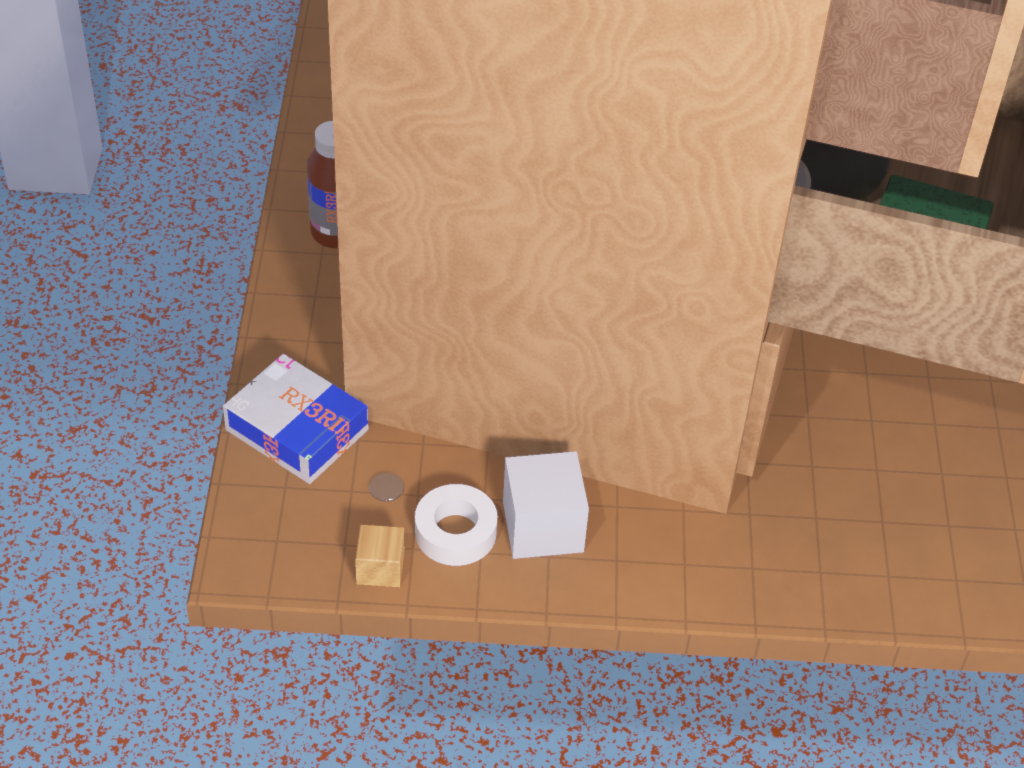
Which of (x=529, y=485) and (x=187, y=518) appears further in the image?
(x=187, y=518)

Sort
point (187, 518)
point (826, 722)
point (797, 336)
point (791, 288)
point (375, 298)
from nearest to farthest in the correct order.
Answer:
point (791, 288) → point (375, 298) → point (797, 336) → point (826, 722) → point (187, 518)

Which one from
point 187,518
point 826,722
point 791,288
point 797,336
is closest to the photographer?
point 791,288

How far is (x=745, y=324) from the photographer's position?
1.242 meters

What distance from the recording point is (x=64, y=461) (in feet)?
8.104

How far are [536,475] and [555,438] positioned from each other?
0.175 feet

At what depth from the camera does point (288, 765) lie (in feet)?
7.174

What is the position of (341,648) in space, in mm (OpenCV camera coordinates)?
(-208, 323, 2295)

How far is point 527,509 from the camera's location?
1.321 metres

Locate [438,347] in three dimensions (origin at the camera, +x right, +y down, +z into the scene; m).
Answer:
(-0.053, -0.026, 1.351)

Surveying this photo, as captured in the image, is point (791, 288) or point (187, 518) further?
point (187, 518)

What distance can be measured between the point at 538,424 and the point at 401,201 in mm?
218

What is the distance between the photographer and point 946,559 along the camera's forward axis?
1371mm

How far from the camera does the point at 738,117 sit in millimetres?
1118

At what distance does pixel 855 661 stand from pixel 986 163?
14.83 inches

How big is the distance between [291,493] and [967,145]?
55.7 cm

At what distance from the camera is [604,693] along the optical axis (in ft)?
7.438

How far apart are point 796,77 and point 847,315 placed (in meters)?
0.217

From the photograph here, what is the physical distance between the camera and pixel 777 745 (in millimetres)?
2229

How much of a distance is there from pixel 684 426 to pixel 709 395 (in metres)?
0.041

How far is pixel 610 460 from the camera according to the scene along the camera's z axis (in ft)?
4.546

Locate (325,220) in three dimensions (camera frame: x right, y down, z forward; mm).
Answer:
(-152, -133, 1536)
